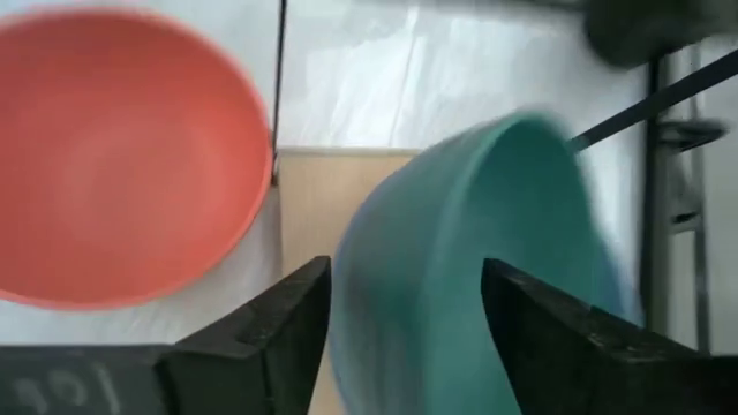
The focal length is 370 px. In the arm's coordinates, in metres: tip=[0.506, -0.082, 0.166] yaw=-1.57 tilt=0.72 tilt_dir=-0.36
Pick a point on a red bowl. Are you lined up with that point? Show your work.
Red bowl: at (136, 149)
Going straight down, the gripper lands at: (317, 304)
Error right in the image ~ -0.122 m
Error up in the image ~ 0.092 m
Image right, in the arm's axes = (cos(yaw), sin(yaw)) = (cos(-1.57), sin(-1.57)) = (0.001, -1.000)
Image up, in the arm's axes = (-sin(yaw), cos(yaw)) = (1.000, 0.001)
Move = error right * image right + error up * image up = -0.122 * (0.001, -1.000) + 0.092 * (1.000, 0.001) = (0.092, 0.122) m
Target = tip + move = (0.506, -0.082) + (0.092, 0.122) = (0.598, 0.040) m
Distance to move = sqrt(0.092**2 + 0.122**2) = 0.153 m
Lined up (within 0.02 m)? 0.153 >= 0.02, so no
